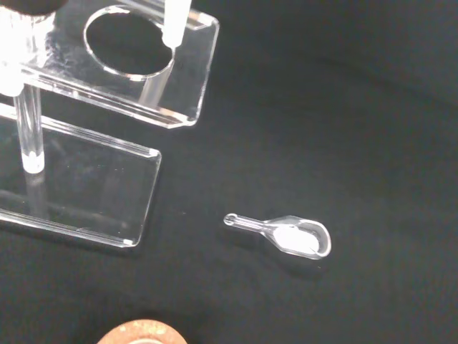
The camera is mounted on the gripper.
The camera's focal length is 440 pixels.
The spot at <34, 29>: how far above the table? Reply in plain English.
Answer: It's 18.3 cm up.
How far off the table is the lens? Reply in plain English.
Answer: It's 37.1 cm up.
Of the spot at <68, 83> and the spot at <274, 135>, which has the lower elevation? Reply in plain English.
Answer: The spot at <274, 135> is lower.
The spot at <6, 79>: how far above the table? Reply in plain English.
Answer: It's 15.1 cm up.
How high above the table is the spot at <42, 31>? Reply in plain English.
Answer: Its height is 18.3 cm.
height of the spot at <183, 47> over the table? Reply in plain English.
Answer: It's 18.7 cm up.
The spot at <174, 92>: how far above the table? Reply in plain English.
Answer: Its height is 18.5 cm.
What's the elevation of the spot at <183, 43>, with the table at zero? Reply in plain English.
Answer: Its height is 18.7 cm.
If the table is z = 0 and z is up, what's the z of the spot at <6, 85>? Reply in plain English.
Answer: Its height is 14.8 cm.
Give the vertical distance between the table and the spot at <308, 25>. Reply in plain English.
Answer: Its height is 0.0 cm.
